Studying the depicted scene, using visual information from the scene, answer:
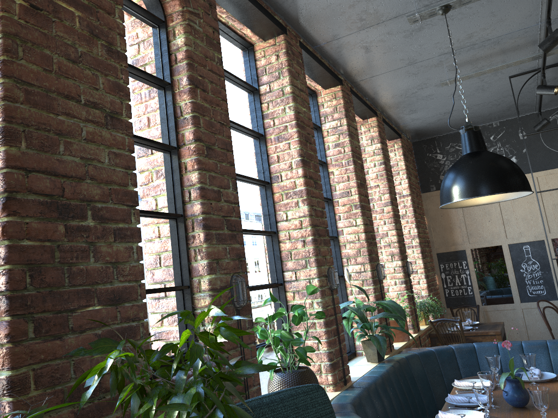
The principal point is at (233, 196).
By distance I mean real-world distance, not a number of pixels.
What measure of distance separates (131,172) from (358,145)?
3190 millimetres

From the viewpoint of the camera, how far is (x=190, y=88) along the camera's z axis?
2.18 metres

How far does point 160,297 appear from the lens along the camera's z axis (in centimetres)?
194

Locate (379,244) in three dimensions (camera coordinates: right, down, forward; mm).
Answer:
(1604, 527, 5267)

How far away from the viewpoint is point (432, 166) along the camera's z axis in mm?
6975

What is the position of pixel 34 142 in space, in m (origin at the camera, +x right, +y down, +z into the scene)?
(-0.57, -0.16, 1.39)

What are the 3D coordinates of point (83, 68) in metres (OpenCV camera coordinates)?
(-0.50, -0.43, 1.61)

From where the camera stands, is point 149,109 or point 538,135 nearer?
point 149,109

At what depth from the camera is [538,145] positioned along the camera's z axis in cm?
632

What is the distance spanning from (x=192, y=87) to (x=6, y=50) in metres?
0.94

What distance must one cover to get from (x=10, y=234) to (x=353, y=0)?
282 centimetres

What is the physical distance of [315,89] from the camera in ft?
14.5

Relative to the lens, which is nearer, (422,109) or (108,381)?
(108,381)

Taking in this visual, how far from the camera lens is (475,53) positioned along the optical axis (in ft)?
14.2

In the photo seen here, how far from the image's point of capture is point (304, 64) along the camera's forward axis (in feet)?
12.7

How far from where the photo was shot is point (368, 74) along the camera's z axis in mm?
4514

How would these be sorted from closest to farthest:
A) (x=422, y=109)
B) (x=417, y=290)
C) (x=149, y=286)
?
(x=149, y=286) < (x=422, y=109) < (x=417, y=290)

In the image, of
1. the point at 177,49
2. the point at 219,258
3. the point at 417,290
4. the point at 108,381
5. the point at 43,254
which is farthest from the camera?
the point at 417,290

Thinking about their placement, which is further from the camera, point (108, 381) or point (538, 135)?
point (538, 135)

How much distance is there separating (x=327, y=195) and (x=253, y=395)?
98.4 inches

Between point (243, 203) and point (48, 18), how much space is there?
1707 millimetres

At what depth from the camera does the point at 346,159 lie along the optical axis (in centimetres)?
428

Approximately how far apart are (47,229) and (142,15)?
125 cm
